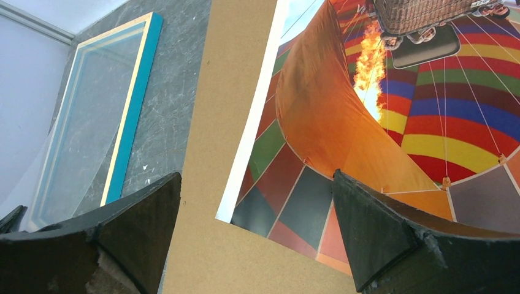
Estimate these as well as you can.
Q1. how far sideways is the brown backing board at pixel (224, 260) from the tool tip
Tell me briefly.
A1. Roughly 3.2 cm left for the brown backing board.

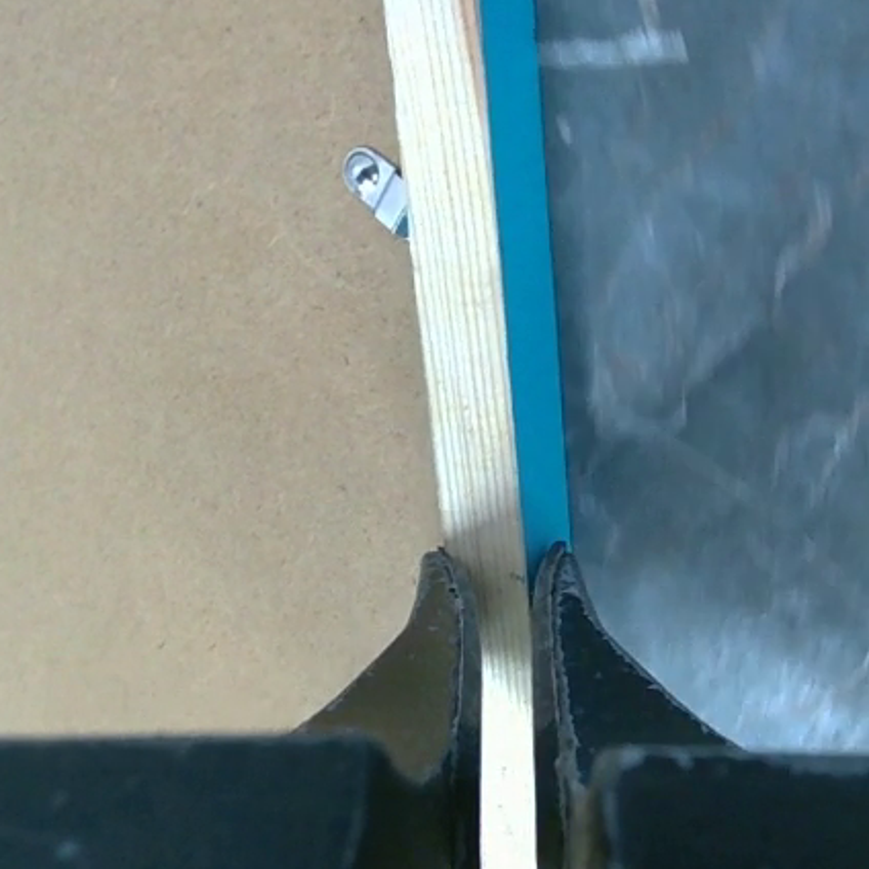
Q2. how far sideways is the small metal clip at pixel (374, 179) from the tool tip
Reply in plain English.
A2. Roughly 2.3 cm left for the small metal clip at pixel (374, 179).

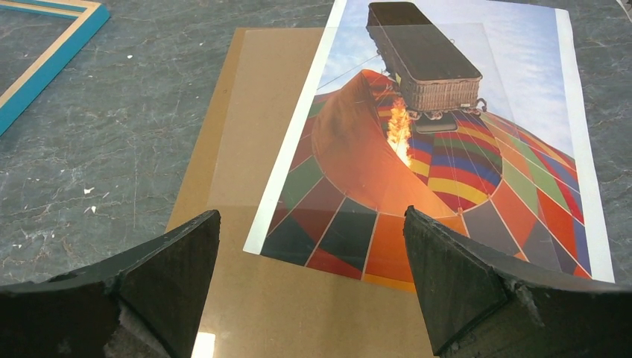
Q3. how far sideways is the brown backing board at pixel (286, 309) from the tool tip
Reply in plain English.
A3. Roughly 2.1 cm left for the brown backing board at pixel (286, 309).

